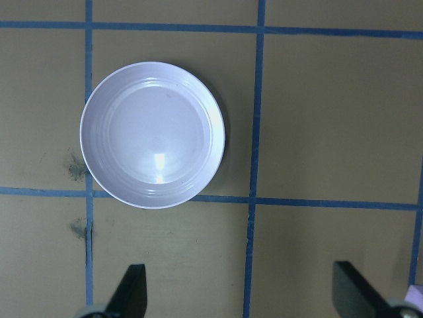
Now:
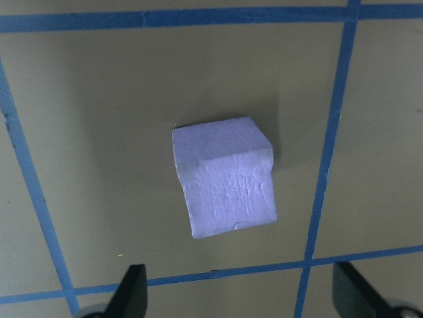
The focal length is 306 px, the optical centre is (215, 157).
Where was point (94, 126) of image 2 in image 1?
[287, 249]
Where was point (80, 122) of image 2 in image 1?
[281, 247]
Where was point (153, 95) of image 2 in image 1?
[319, 237]
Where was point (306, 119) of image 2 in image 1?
[398, 257]
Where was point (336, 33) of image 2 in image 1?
[412, 215]
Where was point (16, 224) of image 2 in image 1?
[232, 299]
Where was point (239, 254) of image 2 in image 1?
out of view
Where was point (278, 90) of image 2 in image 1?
[383, 240]
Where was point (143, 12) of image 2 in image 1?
[320, 201]
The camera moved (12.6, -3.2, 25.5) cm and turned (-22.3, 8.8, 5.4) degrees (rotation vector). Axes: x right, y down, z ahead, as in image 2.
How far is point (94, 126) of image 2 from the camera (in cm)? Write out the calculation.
Match in image 1: (287, 249)
Lens distortion: small
Corrected for the turn = (287, 249) rotated by (22.3, -8.8, -5.4) degrees = (239, 122)
Disparity in x = 239 - 94 = 145 px
Pixels from centre = 239 - 215 = 24 px
Depth = (focal length × move right - pixels from centre × move ahead) / disparity = (306 × 12.6 - 24 × 25.5) / 145 = (3855.6 - 612) / 145 = 3243.6 / 145 = 22.4 cm
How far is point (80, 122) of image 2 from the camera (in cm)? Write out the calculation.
Match in image 1: (281, 247)
Lens distortion: small
Corrected for the turn = (281, 247) rotated by (22.3, -8.8, -5.4) degrees = (233, 121)
Disparity in x = 233 - 80 = 153 px
Pixels from centre = 233 - 215 = 18 px
Depth = (focal length × move right - pixels from centre × move ahead) / disparity = (306 × 12.6 - 18 × 25.5) / 153 = (3855.6 - 459) / 153 = 3396.6 / 153 = 22.2 cm
